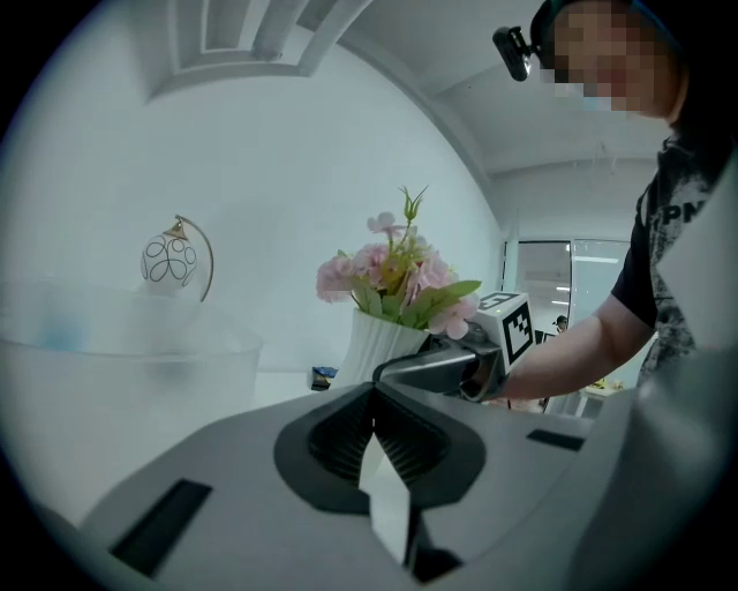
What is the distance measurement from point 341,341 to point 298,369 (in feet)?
0.663

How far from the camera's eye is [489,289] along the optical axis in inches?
69.31

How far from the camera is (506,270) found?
2027mm

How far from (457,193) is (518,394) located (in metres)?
1.432

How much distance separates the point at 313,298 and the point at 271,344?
0.211 m

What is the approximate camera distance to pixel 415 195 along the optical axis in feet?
2.849

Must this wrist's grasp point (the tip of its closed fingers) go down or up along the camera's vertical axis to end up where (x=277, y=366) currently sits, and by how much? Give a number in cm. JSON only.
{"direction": "down", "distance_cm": 18.9}

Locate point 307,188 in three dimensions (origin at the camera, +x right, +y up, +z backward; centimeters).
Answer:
(-21.8, 37.8, -53.5)

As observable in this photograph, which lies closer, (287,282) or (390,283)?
(390,283)

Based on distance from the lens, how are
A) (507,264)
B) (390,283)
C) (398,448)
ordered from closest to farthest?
(398,448)
(390,283)
(507,264)

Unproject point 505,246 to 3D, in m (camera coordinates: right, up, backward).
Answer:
(1.900, 0.697, -2.019)

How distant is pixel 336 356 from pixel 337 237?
1.534 feet

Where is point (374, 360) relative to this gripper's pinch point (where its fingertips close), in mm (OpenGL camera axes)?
(-4, -2, -34)

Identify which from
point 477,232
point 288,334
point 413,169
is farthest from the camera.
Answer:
point 477,232

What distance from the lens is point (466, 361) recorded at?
0.466 feet

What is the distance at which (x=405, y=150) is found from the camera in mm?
793

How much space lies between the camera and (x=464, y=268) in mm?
1292

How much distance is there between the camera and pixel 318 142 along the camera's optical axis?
0.527 meters

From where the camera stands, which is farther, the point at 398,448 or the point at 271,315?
the point at 271,315

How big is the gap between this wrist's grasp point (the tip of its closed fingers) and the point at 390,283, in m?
0.066

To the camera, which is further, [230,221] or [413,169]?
[413,169]

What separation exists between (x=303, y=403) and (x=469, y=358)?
0.143 metres

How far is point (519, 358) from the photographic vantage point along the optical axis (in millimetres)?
148

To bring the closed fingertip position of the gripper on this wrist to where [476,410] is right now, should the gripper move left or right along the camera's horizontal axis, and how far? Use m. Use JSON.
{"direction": "right", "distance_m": 0.041}

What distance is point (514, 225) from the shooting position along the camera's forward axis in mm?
1902

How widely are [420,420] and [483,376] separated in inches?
5.17

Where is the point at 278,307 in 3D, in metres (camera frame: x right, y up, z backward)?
(-0.296, -0.037, -0.528)
